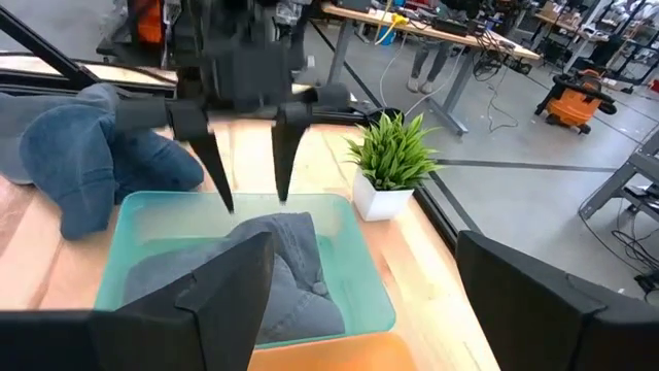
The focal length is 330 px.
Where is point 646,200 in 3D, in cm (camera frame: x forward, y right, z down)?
(219.8, 211.1, 8.5)

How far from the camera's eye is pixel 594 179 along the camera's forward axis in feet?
9.841

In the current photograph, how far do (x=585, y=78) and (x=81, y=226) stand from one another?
4938 mm

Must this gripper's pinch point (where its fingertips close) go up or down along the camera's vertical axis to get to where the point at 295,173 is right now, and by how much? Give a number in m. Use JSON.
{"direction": "up", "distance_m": 0.042}

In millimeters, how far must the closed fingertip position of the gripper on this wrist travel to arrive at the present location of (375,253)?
363

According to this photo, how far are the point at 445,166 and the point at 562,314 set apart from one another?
260.5 centimetres

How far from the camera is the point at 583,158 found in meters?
3.347

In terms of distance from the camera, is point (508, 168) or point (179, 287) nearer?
point (179, 287)

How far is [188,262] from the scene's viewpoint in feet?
0.964

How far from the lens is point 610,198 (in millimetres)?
2393

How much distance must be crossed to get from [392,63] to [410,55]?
0.601m

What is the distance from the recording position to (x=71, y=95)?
0.538 metres

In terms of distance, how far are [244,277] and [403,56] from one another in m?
4.937

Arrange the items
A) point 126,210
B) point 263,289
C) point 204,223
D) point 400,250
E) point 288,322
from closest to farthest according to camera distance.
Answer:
point 263,289 < point 288,322 < point 126,210 < point 204,223 < point 400,250

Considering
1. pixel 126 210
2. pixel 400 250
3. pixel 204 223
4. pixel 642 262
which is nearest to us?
pixel 126 210

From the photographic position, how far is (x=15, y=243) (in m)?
0.346

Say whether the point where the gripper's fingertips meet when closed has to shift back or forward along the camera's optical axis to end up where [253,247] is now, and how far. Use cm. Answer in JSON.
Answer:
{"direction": "back", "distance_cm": 2.0}

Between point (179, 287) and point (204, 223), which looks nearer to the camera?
point (179, 287)

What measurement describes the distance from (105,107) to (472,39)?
8.887 ft

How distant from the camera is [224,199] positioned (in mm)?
282

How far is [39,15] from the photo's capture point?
100.77 inches

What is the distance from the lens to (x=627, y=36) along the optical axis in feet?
15.145

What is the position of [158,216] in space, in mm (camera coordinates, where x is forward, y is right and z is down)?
(379, -198, 34)

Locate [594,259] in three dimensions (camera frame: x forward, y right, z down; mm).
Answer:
(2065, 1660, 450)

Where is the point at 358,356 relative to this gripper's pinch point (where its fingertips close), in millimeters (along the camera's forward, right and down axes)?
(176, 14, 127)

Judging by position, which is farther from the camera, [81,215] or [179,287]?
[81,215]

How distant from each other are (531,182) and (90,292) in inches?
118.87
